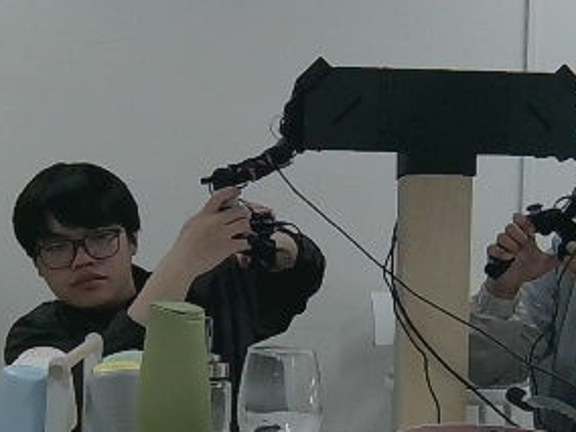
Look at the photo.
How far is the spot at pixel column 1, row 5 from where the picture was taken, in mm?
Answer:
2604
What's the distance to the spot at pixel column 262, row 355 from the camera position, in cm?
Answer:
83.0
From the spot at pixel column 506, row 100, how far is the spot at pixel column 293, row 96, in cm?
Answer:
30.4
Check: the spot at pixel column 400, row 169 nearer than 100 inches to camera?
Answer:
yes
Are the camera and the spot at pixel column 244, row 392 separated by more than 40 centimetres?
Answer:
yes
